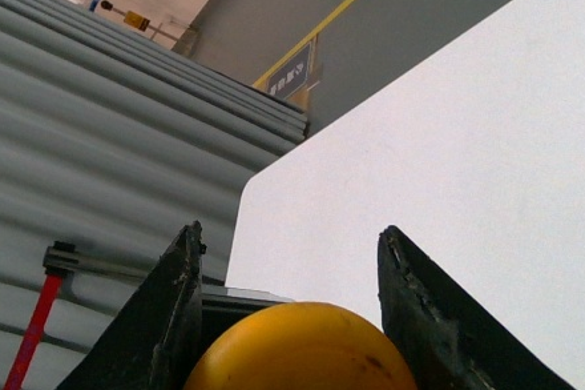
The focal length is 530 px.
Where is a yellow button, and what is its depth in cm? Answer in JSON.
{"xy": [299, 373], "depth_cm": 7.1}
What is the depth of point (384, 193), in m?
0.55
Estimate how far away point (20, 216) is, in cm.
165.1
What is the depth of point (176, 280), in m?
0.08
